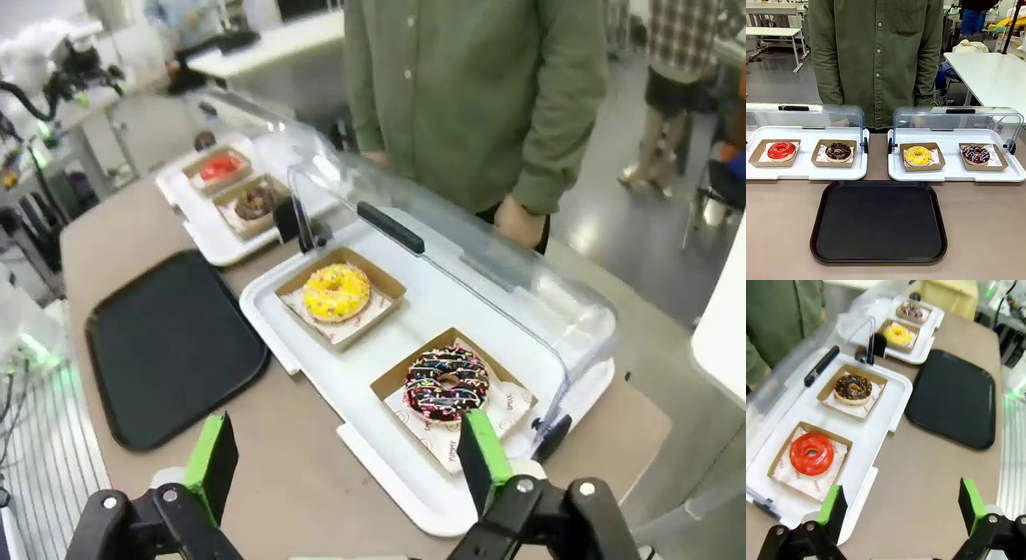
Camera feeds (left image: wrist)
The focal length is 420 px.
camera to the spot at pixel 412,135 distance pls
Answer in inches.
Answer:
24.8
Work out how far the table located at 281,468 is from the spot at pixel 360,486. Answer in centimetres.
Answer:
10.7
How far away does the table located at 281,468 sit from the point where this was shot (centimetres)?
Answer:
48.4
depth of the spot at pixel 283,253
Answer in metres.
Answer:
0.766
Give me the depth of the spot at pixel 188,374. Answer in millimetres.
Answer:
608
